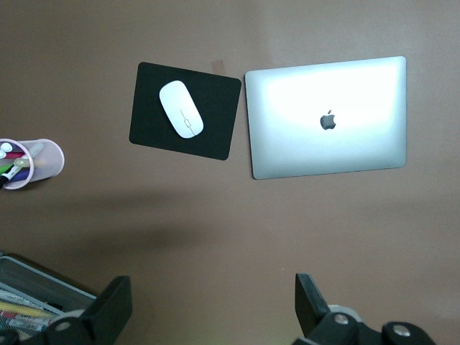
- From this photo, how wide is the laptop at x=328, y=118?
- 0.208 m
- Need to know how long the laptop at x=328, y=118 is before moving on.
- 0.300 m
- Distance of the laptop at x=328, y=118 from the lens?
- 0.537 m
